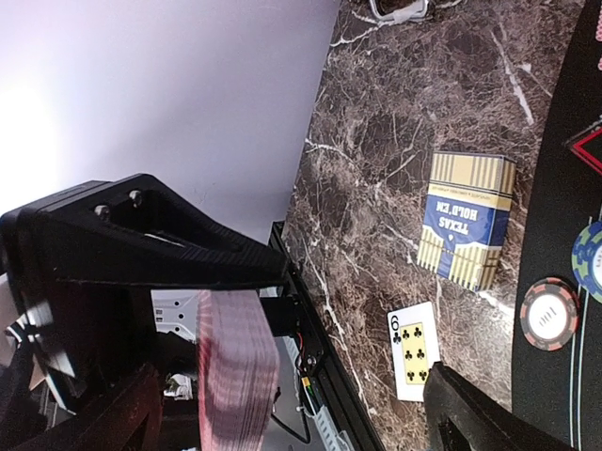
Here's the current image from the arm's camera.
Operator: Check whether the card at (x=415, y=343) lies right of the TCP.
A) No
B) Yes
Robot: B
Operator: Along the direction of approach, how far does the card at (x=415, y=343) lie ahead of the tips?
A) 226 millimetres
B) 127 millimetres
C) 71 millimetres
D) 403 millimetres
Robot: B
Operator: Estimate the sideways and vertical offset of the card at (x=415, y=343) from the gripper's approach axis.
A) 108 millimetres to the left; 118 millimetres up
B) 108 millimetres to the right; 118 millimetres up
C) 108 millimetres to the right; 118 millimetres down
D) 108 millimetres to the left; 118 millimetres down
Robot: C
